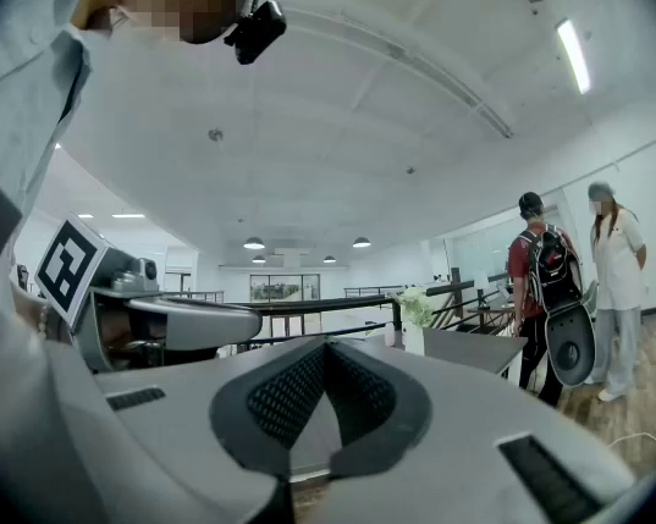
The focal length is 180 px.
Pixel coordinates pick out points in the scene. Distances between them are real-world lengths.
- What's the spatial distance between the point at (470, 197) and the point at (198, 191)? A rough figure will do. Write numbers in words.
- Five hundred ninety-five centimetres.
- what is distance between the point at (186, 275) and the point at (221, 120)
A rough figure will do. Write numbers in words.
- Four hundred fifty-two centimetres.
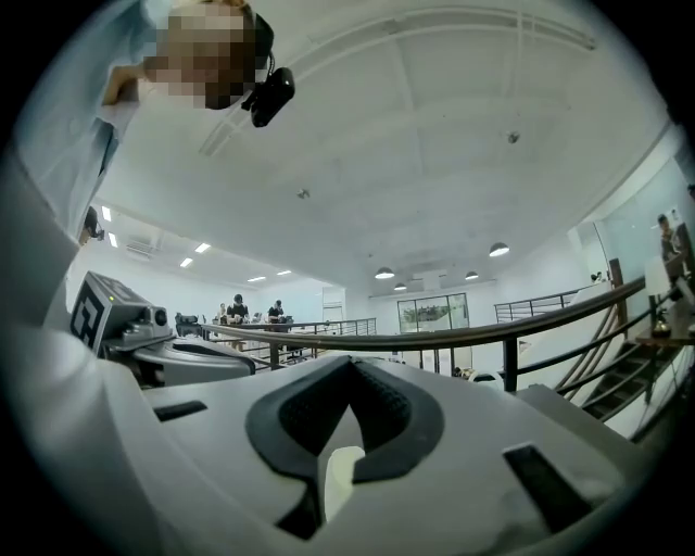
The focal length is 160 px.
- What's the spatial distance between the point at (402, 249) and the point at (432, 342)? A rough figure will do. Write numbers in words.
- Five hundred twelve centimetres.
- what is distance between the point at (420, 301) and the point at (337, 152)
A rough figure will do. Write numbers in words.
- Five hundred eighty-six centimetres.
